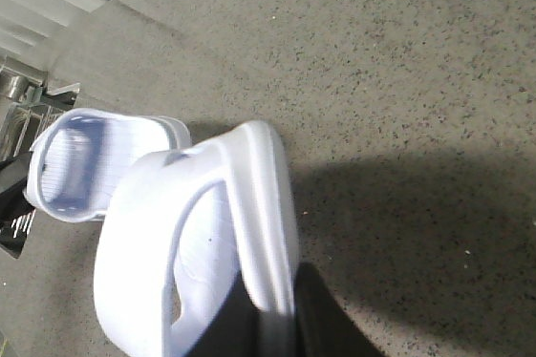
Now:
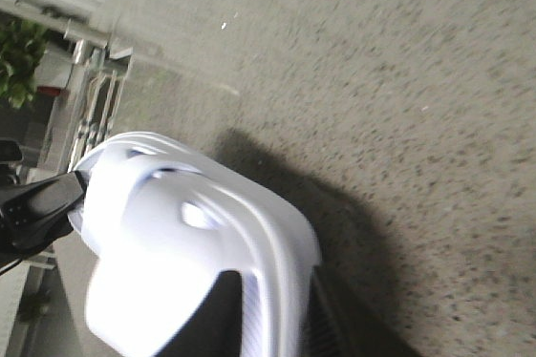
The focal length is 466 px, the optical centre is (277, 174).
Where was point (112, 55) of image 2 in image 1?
[49, 92]
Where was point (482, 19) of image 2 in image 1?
[430, 37]
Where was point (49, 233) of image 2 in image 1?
moved
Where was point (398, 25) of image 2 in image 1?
[367, 44]
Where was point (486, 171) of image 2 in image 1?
[441, 129]
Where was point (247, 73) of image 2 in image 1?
[227, 90]
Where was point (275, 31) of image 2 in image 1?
[254, 56]
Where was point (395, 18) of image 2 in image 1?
[363, 40]
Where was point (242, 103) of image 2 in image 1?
[223, 114]
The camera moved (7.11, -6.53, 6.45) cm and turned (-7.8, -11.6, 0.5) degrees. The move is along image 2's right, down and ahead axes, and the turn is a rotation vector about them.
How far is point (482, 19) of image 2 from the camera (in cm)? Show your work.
In image 1: (430, 37)
Lens distortion: small
Without the rotation = (430, 37) rotated by (7.8, 11.6, -0.5) degrees = (554, -55)
Shift in y = -55 - 19 = -74 px
Pixels from centre = -55 - 174 = -229 px
Depth = (focal length * move down - pixels from centre * move ahead) / shift = (466 * (-6.53) - (-229) * 6.45) / (-74) = (-3042.98 - (-1477.05)) / (-74) = -1565.93 / (-74) = 21.2 cm
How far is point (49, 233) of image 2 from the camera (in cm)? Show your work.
In image 1: it moved, so can't triangulate
Depth: about 38.7 cm
